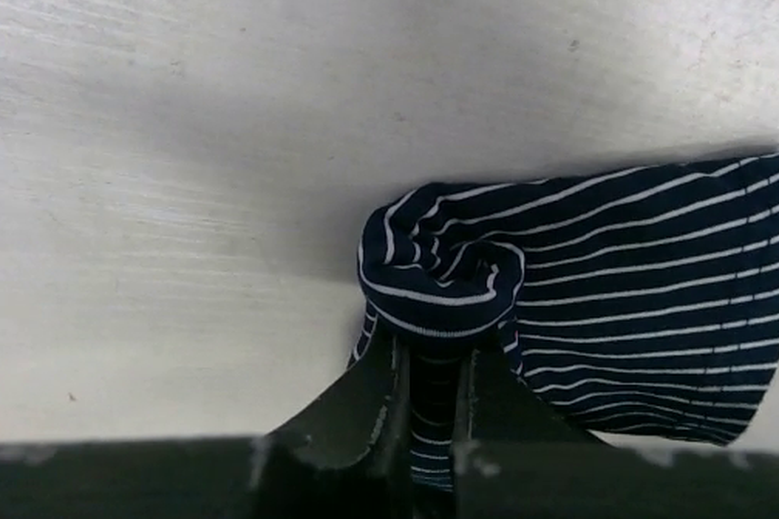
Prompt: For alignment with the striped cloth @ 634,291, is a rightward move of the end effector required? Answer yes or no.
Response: Yes

